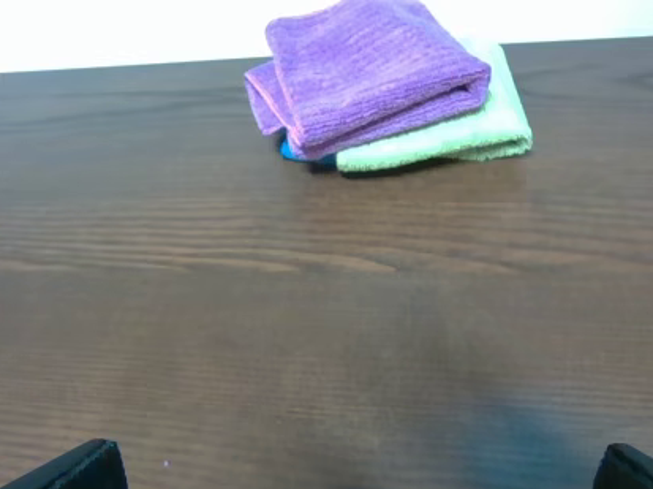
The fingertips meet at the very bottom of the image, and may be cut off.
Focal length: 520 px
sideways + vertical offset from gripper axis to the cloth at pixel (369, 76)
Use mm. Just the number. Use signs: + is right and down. [+11, -45]
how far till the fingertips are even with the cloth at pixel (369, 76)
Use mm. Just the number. 318
